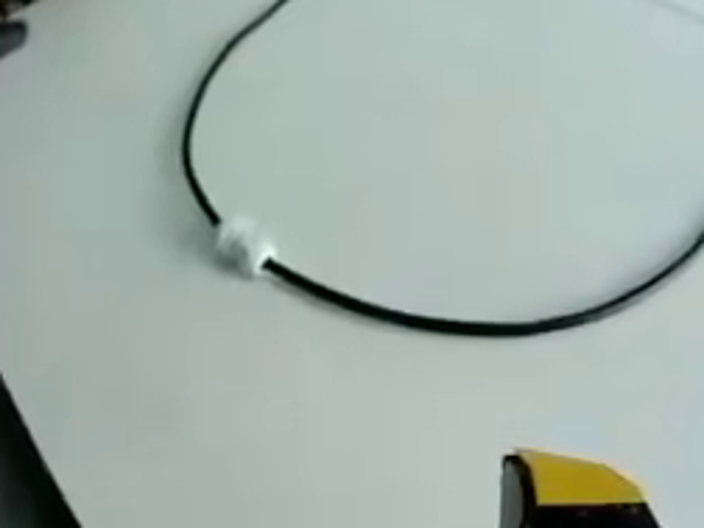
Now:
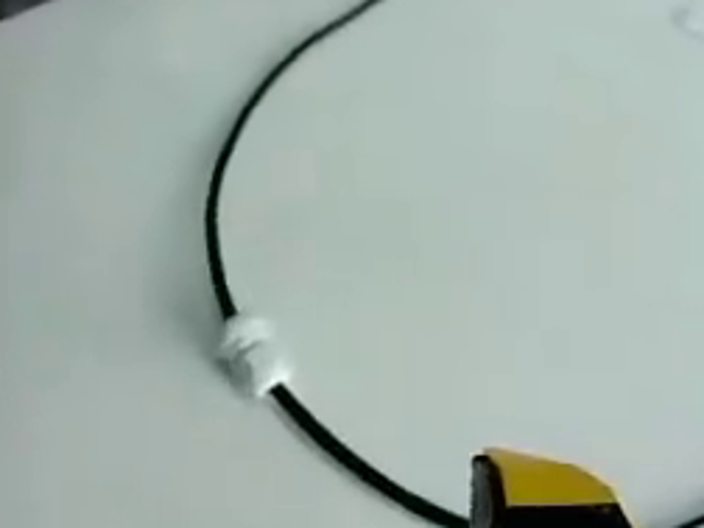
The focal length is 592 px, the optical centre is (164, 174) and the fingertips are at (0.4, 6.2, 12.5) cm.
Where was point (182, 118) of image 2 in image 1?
[148, 105]
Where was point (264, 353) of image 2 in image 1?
[250, 239]
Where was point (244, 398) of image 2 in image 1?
[244, 277]
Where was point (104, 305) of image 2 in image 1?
[117, 241]
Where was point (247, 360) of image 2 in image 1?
[240, 248]
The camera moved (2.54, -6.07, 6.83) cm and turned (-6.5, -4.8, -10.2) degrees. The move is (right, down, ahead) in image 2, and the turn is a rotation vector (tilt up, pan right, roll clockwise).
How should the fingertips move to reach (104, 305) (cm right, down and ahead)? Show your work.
In image 1: (117, 241)
Lens distortion: small
Without the rotation = (117, 241) rotated by (6.5, 4.8, 10.2) degrees = (162, 169)
Parallax in y = 169 - 305 = -136 px
Pixels from centre = 169 - 174 = -5 px
Depth = (focal length × move down - pixels from centre × move ahead) / parallax = (592 × (-6.07) - (-5) × 6.83) / (-136) = (-3593.44 - (-34.15)) / (-136) = -3559.29 / (-136) = 26.2 cm
Right of the camera ≈ -2.7 cm
Down from the camera ≈ 6.0 cm
From the fingertips = (right, down, depth) - fingertips = (-2.7, 6.0, 26.2) - (0.4, 6.2, 12.5) = (-3.1, -0.2, 13.7) cm
Between the fingers? no
